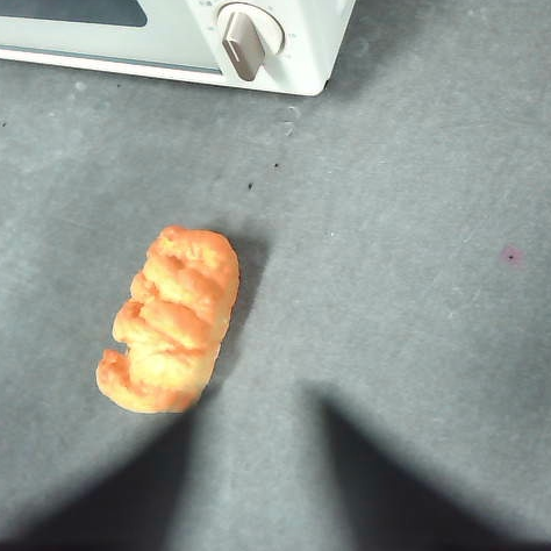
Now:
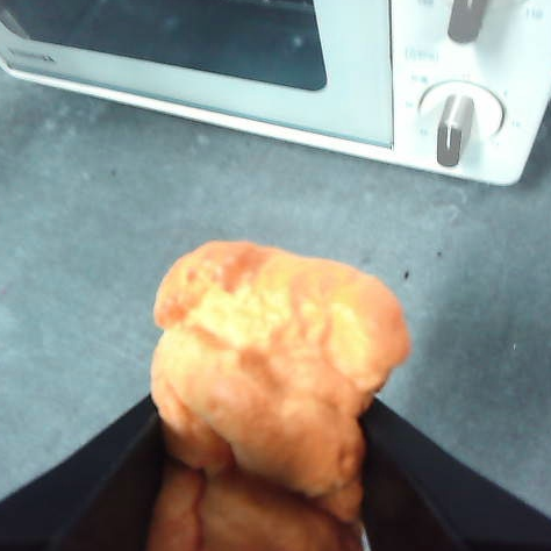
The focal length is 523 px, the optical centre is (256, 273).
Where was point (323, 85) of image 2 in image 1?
[145, 20]
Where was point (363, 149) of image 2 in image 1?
[202, 76]
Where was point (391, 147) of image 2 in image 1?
[220, 71]
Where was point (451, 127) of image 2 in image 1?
[231, 43]
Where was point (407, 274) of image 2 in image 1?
[250, 185]
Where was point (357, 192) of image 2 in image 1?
[211, 118]
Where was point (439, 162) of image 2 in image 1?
[241, 77]
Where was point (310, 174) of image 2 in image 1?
[172, 107]
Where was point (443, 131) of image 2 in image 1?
[228, 48]
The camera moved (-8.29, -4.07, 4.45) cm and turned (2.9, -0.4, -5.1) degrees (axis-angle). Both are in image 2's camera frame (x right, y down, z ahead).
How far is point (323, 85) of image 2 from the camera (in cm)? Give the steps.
Same point in image 1: (145, 20)
Lens distortion: small
Corrected for the turn = (145, 20) rotated by (-2.9, 0.4, 5.1) degrees = (173, 44)
Parallax in x = 173 − 323 = -150 px
Pixels from centre = 173 − 256 = -83 px
Depth = (focal length × move right − pixels from centre × move ahead) ÷ parallax = (523 × (-8.29) − (-83) × 4.45) ÷ (-150) = (-4335.67 − (-369.35)) ÷ (-150) = -3966.32 ÷ (-150) = 26.4 cm
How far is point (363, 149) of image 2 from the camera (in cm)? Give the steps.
Same point in image 1: (202, 76)
Lens distortion: small
Corrected for the turn = (202, 76) rotated by (-2.9, 0.4, 5.1) degrees = (223, 102)
Parallax in x = 223 − 363 = -140 px
Pixels from centre = 223 − 256 = -33 px
Depth = (focal length × move right − pixels from centre × move ahead) ÷ parallax = (523 × (-8.29) − (-33) × 4.45) ÷ (-140) = (-4335.67 − (-146.85)) ÷ (-140) = -4188.82 ÷ (-140) = 29.9 cm
